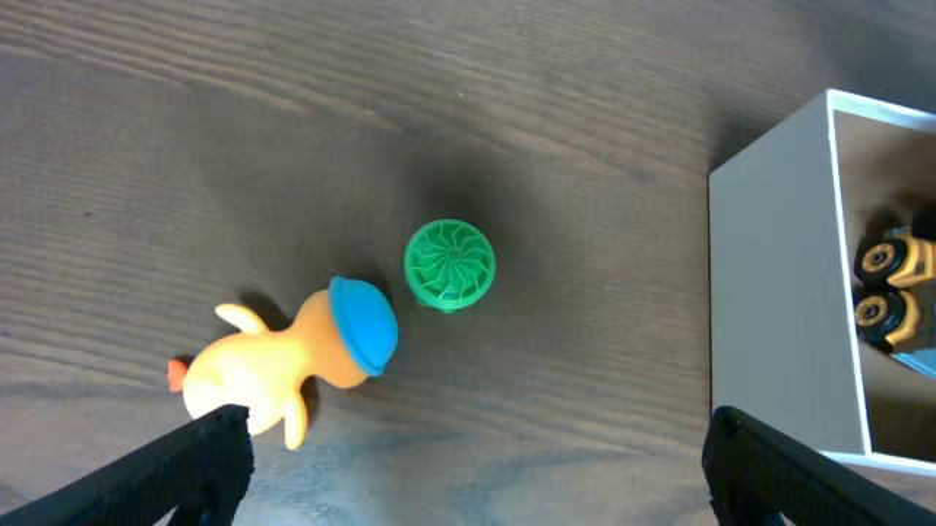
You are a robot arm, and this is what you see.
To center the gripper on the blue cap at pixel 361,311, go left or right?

Left

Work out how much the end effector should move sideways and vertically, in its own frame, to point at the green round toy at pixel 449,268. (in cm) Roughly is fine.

1 centimetre left, 5 centimetres down

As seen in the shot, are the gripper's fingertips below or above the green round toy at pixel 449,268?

Below

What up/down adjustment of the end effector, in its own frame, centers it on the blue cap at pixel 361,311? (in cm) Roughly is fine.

5 centimetres down

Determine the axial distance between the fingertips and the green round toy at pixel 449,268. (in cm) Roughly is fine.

17 centimetres

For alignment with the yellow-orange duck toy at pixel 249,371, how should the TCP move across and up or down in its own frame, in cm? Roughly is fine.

10 centimetres left, 7 centimetres down

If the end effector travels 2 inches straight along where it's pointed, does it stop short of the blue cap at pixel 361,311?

Yes

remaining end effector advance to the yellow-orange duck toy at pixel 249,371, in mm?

101 millimetres

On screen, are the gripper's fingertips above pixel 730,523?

Yes

